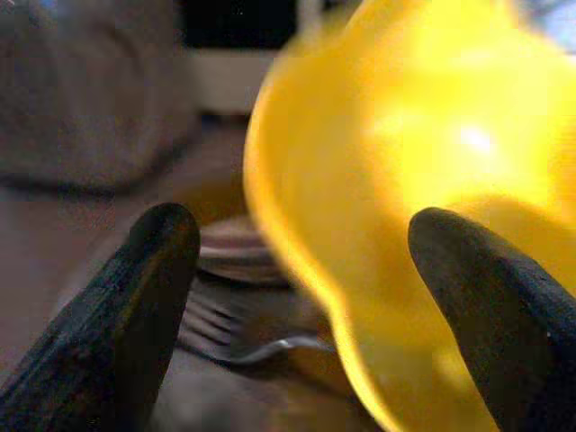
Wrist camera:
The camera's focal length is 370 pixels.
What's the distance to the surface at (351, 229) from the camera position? 12.3 cm
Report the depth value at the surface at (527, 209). 13.6 cm
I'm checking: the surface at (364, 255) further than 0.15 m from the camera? No
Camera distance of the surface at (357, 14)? 12.6 cm
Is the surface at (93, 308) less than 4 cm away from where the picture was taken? No
